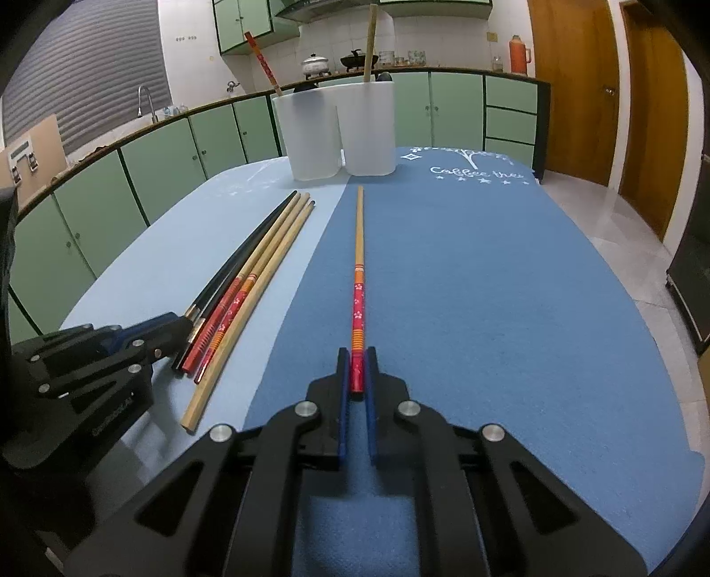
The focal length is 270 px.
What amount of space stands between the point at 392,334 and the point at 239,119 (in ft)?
6.978

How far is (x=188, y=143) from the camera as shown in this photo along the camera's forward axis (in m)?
1.236

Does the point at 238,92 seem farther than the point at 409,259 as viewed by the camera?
Yes

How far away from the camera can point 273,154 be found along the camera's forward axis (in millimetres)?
2045

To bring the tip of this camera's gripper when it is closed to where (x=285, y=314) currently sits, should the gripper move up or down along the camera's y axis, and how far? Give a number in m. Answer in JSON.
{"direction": "up", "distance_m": 0.022}

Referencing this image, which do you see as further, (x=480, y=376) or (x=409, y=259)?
(x=409, y=259)

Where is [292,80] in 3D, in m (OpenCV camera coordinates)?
(-0.625, -2.082, 2.048)

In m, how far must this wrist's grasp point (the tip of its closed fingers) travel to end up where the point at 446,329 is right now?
0.050

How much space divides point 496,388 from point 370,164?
296mm

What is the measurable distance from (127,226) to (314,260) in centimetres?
147.8

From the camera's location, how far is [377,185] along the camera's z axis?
296mm

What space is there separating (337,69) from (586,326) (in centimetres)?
264.7

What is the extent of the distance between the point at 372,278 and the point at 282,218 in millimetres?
132

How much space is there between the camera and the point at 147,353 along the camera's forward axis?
0.353 ft

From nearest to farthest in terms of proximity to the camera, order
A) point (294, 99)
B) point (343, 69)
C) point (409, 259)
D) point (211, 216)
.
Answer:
point (409, 259) → point (294, 99) → point (211, 216) → point (343, 69)

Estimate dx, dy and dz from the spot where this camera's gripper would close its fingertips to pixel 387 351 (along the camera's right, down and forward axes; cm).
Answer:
(1.5, -0.6, 0.2)

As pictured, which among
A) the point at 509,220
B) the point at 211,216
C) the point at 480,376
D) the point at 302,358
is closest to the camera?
the point at 480,376

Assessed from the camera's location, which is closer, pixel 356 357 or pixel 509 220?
pixel 356 357

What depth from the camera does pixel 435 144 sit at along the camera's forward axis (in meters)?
1.684

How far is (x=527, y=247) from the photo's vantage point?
18.2 centimetres

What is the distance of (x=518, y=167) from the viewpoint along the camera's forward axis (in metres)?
0.327

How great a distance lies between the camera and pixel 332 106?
272 mm

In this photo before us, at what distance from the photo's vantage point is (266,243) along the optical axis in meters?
0.221

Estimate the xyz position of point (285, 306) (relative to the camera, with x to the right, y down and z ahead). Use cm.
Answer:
(-4.3, 1.0, 16.3)

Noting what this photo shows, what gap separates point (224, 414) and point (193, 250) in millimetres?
195

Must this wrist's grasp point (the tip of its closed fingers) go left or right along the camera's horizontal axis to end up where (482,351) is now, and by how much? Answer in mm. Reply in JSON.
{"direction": "right", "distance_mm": 62}

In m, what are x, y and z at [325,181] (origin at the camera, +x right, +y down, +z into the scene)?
(-0.038, -0.139, 0.327)
